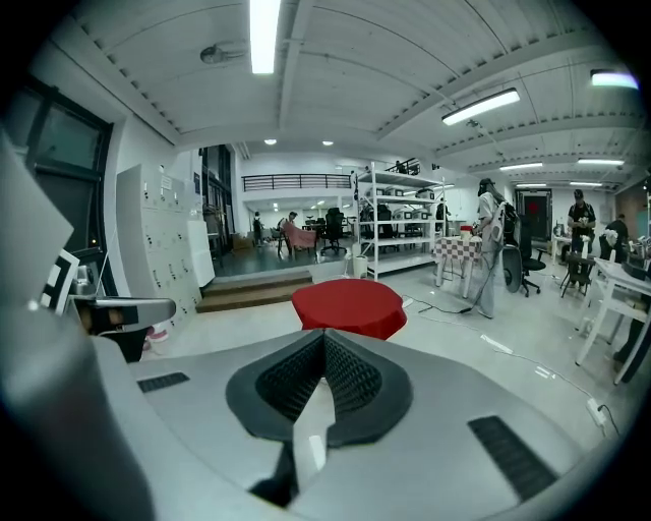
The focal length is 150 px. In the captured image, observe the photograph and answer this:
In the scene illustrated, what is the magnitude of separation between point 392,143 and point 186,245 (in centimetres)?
411.1

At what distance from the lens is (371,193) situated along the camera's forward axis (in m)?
2.39

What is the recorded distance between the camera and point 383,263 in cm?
273.8

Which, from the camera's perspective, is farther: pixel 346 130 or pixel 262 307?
pixel 346 130

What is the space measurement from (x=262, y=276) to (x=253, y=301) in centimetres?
64.7

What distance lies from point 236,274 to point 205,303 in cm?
77.1

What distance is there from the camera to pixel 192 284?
5.475 ft

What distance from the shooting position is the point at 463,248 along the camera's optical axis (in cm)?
154.0

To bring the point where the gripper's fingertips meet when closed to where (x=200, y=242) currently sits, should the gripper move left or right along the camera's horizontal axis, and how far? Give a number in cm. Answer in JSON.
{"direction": "left", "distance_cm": 193.3}

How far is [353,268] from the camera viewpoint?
2740 millimetres

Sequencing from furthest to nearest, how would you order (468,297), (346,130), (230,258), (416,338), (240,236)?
(240,236) > (230,258) > (346,130) > (468,297) > (416,338)

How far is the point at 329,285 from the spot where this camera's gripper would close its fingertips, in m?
0.78

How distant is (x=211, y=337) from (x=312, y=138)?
10.574 feet

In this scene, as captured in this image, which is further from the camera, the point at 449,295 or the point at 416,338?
the point at 449,295

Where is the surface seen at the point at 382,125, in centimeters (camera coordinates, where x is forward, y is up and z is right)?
(221.8, 244.5, 103.2)

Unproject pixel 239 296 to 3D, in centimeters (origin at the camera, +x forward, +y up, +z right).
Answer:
(194.8, -54.2, -122.6)

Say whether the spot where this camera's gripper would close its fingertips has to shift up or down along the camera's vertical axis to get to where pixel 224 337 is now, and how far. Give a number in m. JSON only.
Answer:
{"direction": "down", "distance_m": 0.744}

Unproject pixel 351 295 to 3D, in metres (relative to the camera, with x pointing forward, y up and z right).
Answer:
(0.722, -0.182, 0.118)

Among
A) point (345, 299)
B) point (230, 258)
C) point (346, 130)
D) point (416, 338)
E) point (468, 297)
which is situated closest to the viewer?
point (345, 299)

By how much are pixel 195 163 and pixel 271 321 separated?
3.55 m

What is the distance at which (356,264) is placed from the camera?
8.698 ft

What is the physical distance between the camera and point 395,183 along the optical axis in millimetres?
2749

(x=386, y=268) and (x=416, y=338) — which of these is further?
(x=386, y=268)

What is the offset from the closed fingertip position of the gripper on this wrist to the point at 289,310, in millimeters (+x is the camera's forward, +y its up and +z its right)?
(1675, -592, -451)

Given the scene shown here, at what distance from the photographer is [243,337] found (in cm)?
129.9

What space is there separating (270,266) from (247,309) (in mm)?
1164

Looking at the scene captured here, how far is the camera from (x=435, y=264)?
3068 mm
